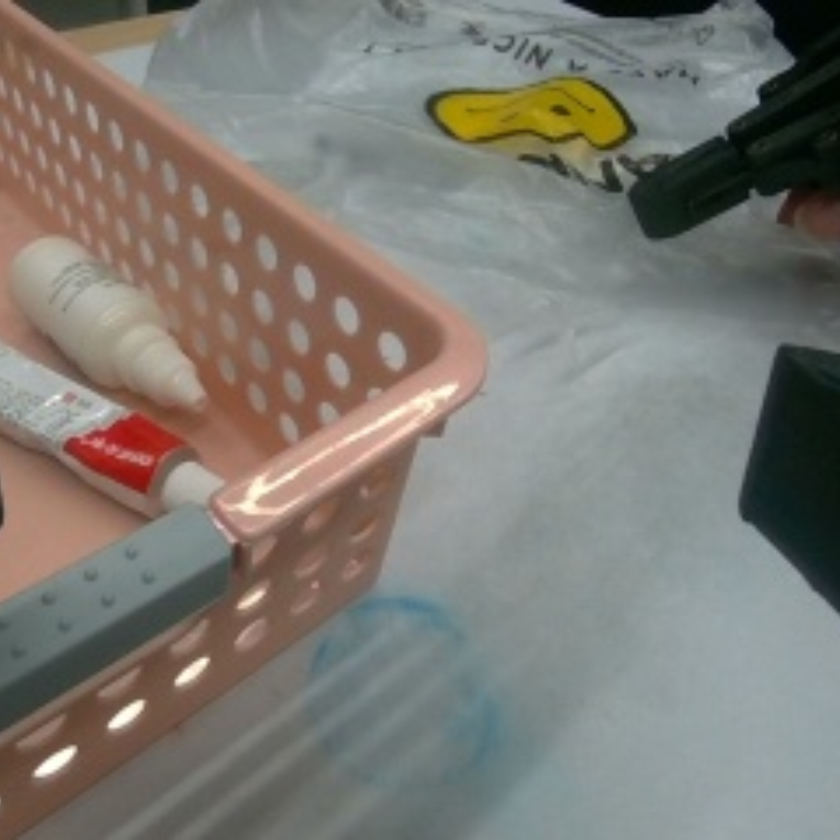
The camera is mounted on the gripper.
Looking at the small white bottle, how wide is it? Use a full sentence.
The small white bottle has a width of 1.2 inches.

